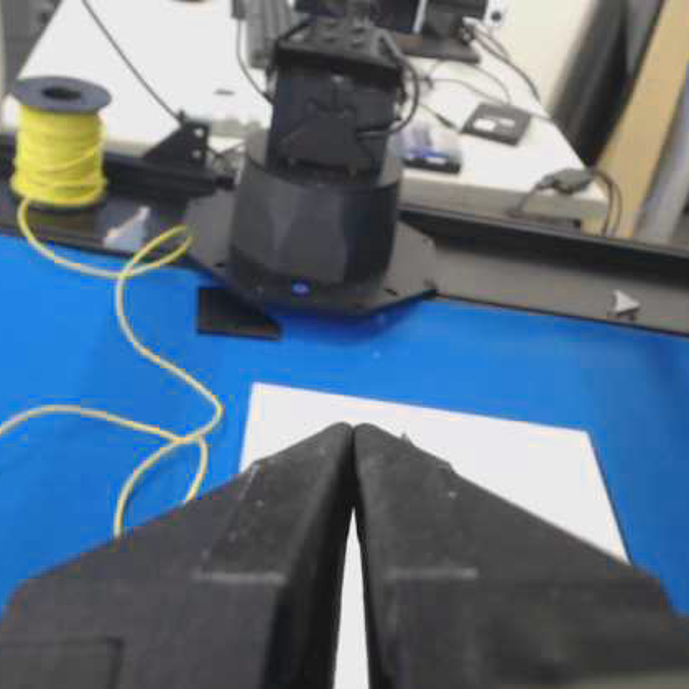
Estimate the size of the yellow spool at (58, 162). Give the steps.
Actual size ~ 10.6 cm
Edges: (57, 211), (62, 76)
Size in pixels = sqrt((62 - 57)**2 + (211 - 76)**2) = 135 px
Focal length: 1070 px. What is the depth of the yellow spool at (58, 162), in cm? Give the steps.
Depth = focal length * actual size / size in pixels = 1070 * 10.6 / 135 = 84.0 cm
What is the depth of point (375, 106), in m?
0.655
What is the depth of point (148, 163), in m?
0.897
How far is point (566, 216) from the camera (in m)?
1.151
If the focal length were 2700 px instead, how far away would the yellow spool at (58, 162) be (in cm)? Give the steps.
Depth = focal length * actual size / size in pixels = 2700 * 10.6 / 135 = 212.0 cm
